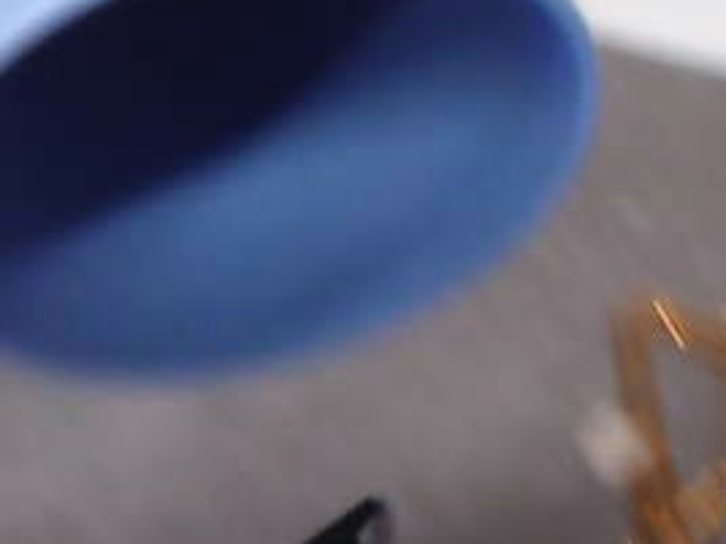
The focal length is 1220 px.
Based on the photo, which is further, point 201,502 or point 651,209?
point 651,209

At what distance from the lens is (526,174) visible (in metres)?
0.178

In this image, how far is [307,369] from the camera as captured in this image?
754 mm

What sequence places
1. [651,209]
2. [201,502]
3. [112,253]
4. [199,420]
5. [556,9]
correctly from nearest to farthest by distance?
[556,9] < [112,253] < [201,502] < [199,420] < [651,209]

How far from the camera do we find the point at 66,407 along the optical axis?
77.7 cm

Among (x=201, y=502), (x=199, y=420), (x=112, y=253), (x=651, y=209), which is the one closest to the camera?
(x=112, y=253)

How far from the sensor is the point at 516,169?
0.179 metres

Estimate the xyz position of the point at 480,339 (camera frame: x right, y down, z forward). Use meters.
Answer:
(0.071, 0.041, 0.742)

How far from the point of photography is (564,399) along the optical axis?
2.249 feet

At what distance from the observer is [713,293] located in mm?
724

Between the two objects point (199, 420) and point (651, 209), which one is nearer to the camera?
point (199, 420)

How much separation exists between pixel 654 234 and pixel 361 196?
620 mm

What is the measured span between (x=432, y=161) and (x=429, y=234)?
0.037 feet

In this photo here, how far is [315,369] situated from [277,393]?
27mm

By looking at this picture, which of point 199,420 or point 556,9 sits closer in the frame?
point 556,9

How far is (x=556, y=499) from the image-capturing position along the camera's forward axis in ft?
2.062

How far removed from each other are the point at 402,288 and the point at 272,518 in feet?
1.625

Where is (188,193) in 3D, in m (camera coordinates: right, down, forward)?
(-0.026, -0.012, 0.191)

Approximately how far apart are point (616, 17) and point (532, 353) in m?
0.398

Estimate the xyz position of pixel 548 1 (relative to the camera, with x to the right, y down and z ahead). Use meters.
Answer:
(0.022, -0.033, 0.146)

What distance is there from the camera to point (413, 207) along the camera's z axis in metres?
0.191

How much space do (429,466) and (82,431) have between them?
215 millimetres

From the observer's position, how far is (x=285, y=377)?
2.474 feet
